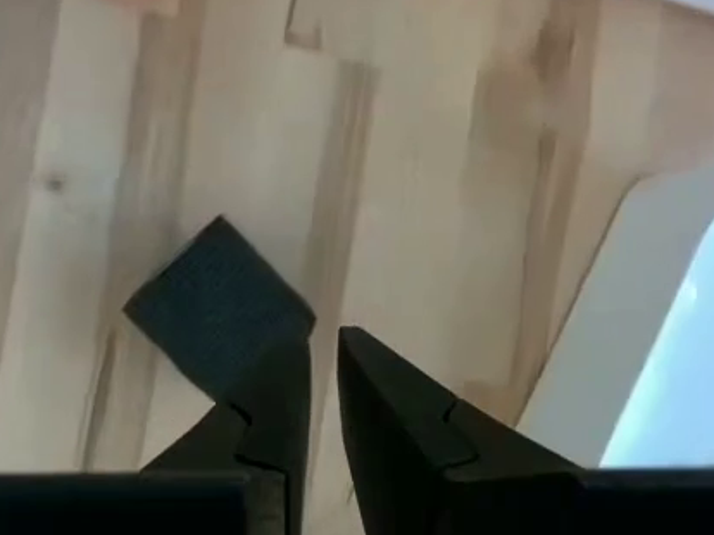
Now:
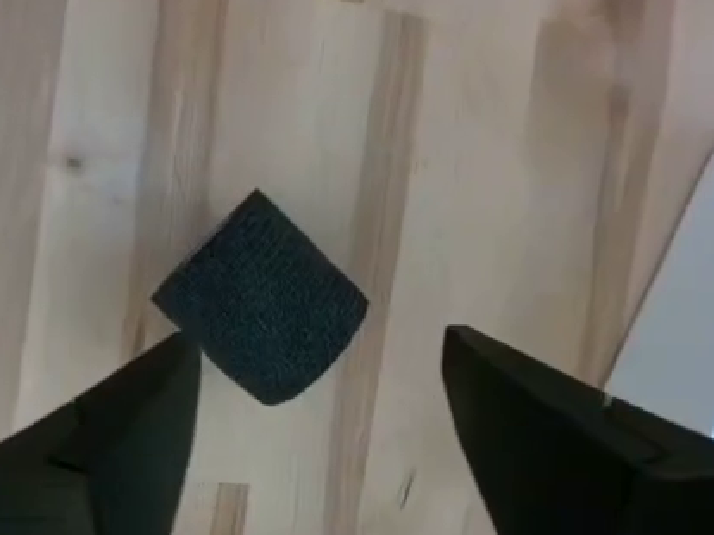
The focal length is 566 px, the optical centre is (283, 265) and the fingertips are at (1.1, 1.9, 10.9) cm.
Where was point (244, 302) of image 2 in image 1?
[204, 316]
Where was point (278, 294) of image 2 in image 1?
[235, 309]
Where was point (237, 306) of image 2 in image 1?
[198, 319]
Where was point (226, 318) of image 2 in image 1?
[190, 330]
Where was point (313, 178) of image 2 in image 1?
[272, 204]
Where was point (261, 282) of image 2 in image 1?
[220, 298]
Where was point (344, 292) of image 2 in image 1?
[294, 308]
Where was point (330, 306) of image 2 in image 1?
[280, 320]
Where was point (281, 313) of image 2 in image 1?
[237, 326]
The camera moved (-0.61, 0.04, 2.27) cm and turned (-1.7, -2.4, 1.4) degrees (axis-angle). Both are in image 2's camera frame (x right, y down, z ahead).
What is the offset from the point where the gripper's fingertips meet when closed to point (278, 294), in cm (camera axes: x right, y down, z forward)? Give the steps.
Match in image 1: (235, 309)
Lens distortion: small
With the camera's turn undone = (235, 309) rotated by (1.7, 2.4, -1.4) degrees = (260, 293)
Parallax in x = 260 - 278 = -18 px
Pixels from centre = 260 - 283 = -23 px
Depth = (focal length × move right - pixels from centre × move ahead) / parallax = (566 × (-0.61) - (-23) × 2.27) / (-18) = (-345.26 - (-52.21)) / (-18) = -293.05 / (-18) = 16.3 cm
Right of the camera = (x - centre x) × depth / focal length = (278 - 283) × 16.3 / 566 = -0.1 cm
Down from the camera = (y - centre y) × depth / focal length = (294 - 265) × 16.3 / 566 = 0.8 cm
Offset = (right, down, depth) - fingertips = (-0.1, 0.8, 16.3) - (1.1, 1.9, 10.9) = (-1.2, -1.1, 5.4) cm
Between the fingers? no
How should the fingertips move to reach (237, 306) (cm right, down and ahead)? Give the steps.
Match in image 1: (198, 319)
Lens distortion: small, but the point shifts too little to triangulate reliably
Depth by eye ≈ 16.8 cm
Right of the camera = (x - centre x) × depth / focal length = (237 - 283) × 16.8 / 566 = -1.4 cm
Down from the camera = (y - centre y) × depth / focal length = (306 - 265) × 16.8 / 566 = 1.2 cm
Offset = (right, down, depth) - fingertips = (-1.4, 1.2, 16.8) - (1.1, 1.9, 10.9) = (-2.5, -0.7, 5.9) cm
Between the fingers? no
